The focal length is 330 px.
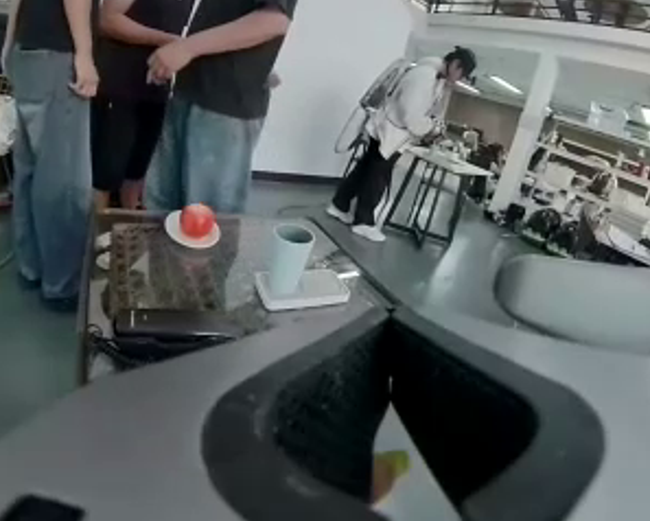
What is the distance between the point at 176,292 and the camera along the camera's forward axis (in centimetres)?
62.0

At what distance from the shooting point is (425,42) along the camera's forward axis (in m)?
4.509

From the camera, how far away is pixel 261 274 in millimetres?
699

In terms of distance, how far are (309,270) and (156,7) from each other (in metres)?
1.262

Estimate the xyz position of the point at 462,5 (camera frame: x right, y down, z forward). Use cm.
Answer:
(226.2, -416.6, 406.6)

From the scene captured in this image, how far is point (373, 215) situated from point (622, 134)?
3.652m

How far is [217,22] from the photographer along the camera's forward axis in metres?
0.807

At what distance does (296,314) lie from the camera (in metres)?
0.657

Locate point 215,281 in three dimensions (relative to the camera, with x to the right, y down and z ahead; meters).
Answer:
(-0.218, 0.046, 0.681)

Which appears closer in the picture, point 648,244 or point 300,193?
point 648,244

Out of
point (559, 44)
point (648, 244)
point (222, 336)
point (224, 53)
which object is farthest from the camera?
point (559, 44)

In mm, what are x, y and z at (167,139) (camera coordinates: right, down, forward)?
(-561, -389, 1065)

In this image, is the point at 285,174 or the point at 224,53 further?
the point at 285,174

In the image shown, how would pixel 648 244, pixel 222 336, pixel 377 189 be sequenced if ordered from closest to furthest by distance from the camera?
1. pixel 222 336
2. pixel 648 244
3. pixel 377 189

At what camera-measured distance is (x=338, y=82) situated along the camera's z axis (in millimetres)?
2851

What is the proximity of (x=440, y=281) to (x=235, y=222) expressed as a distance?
1.764 metres

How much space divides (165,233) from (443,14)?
551.2cm

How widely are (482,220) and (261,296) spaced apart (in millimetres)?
3851

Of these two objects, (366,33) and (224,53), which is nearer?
(224,53)

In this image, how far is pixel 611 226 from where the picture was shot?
160.1 centimetres

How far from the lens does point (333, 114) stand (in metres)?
3.046

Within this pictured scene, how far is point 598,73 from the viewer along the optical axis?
297.2cm

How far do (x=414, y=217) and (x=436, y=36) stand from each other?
3569mm
